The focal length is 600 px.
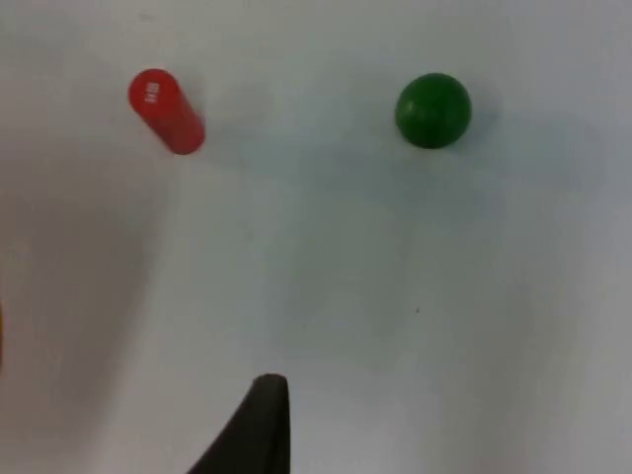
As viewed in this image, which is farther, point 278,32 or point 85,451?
point 278,32

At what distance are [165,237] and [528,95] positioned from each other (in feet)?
0.808

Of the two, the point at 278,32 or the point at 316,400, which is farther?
the point at 278,32

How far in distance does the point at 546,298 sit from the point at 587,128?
110 millimetres

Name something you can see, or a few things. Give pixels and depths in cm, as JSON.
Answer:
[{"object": "ball", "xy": [433, 110], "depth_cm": 34.8}, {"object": "cylinder", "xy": [165, 112], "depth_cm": 33.5}, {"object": "table", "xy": [345, 297], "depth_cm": 36.6}]

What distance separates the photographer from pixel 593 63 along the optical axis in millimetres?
384

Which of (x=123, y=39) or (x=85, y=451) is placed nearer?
(x=85, y=451)

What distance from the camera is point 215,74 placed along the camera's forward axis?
1.315ft

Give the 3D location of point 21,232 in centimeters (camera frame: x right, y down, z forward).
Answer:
(-18.8, -1.4, 38.9)

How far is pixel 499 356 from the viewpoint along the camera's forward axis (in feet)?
1.157

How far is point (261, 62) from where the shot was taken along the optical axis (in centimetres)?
40.0

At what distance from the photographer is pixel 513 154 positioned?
37.6cm

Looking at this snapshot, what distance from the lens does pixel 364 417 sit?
0.351 meters

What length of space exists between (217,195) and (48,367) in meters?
0.148

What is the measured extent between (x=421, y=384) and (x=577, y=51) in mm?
233

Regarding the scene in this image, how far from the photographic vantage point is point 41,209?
1.283ft

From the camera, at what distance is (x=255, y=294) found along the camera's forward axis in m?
0.370

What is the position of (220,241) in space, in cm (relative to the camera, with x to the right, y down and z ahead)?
(-5.9, -0.8, 37.9)
